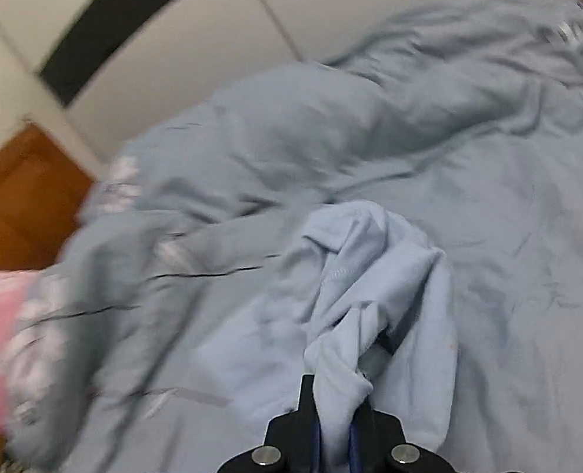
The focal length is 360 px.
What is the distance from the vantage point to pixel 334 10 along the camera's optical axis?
98.0 cm

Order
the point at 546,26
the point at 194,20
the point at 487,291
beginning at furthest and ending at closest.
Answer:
the point at 194,20, the point at 546,26, the point at 487,291

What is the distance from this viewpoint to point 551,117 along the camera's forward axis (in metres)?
0.29

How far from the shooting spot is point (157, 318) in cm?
40.2

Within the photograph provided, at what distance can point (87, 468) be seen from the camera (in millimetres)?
302

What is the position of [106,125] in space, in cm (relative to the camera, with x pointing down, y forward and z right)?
(-52.3, 142.8, -83.6)

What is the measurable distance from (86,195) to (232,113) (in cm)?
108.7

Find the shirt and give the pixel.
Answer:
[365,294]

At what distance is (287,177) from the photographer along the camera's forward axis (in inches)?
18.25

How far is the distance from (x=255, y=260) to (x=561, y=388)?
33.6cm

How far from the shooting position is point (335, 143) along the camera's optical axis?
1.395 ft

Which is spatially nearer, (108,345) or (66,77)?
(108,345)

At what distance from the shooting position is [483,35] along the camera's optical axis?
0.40 metres

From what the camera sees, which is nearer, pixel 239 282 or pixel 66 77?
pixel 239 282

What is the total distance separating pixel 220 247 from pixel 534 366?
377 millimetres

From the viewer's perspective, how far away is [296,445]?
7.9cm

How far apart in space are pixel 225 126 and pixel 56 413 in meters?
0.46

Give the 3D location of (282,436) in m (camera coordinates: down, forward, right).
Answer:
(0.051, 0.083, -0.003)
